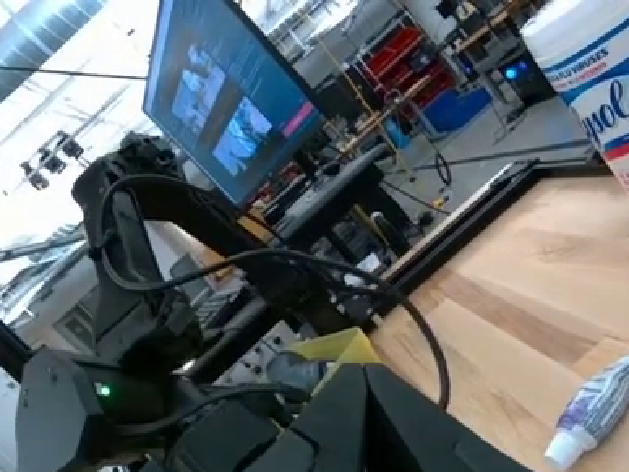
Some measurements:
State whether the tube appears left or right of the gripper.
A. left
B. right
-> B. right
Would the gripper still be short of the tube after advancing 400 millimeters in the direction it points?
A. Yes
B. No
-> B. No
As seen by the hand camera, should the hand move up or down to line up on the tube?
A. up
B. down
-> B. down
